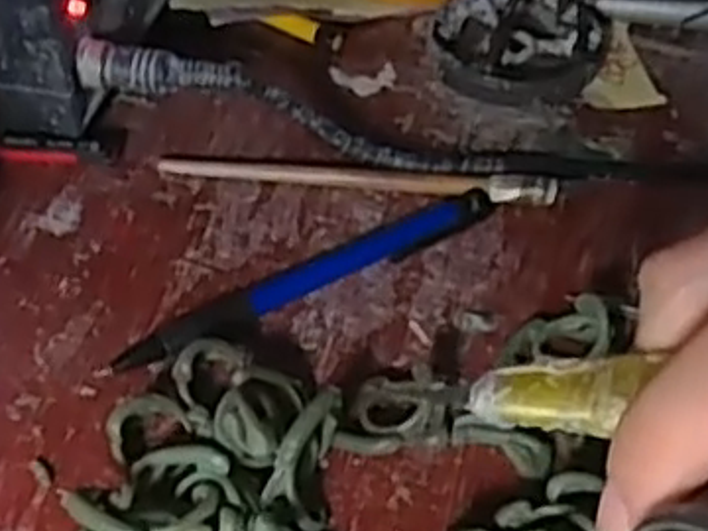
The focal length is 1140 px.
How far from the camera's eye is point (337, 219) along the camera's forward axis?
1.305 ft

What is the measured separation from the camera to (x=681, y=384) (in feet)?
0.625

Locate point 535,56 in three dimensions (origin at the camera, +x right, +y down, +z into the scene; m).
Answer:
(0.072, -0.083, 0.459)

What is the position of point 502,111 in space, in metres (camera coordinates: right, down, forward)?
(0.056, -0.059, 0.438)

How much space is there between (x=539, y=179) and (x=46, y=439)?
19.0 centimetres

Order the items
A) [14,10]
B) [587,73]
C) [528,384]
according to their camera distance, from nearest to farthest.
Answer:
1. [528,384]
2. [14,10]
3. [587,73]

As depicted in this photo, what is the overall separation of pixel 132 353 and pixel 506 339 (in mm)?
118

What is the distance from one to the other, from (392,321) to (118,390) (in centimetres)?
9.0

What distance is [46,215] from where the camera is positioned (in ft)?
1.277

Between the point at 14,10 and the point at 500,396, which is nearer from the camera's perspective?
the point at 500,396

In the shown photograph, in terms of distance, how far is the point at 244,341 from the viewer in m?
0.353

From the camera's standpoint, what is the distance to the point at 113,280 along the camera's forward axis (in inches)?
14.62

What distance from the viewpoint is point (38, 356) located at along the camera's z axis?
0.348m

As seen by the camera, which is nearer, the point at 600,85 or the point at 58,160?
the point at 58,160

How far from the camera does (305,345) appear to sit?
0.359 meters

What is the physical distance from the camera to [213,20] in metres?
0.453

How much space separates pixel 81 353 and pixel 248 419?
7.4 centimetres

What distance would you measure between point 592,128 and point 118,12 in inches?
7.22

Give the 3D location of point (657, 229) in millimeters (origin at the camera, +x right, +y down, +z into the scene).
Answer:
(106, -13, 407)

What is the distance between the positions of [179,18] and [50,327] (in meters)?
0.154

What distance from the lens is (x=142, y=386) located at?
345mm

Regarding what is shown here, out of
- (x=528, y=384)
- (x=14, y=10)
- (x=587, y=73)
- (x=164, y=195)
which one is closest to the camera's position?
(x=528, y=384)

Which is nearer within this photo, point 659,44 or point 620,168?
point 620,168
